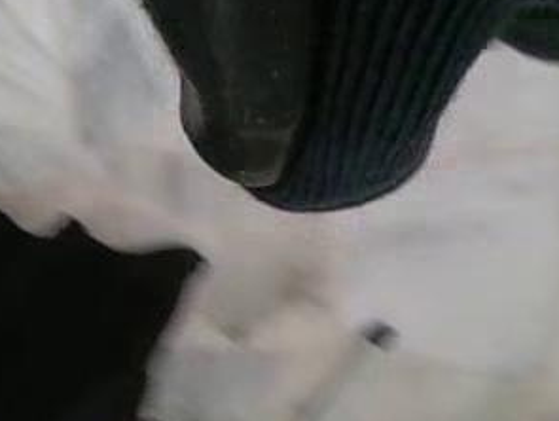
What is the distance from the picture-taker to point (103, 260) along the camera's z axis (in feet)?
2.753

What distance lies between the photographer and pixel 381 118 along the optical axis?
75mm

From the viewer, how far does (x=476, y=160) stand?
0.887 m

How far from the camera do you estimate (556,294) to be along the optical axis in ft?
3.132

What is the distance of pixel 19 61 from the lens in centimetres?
95.3

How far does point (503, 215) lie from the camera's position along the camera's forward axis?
912 mm
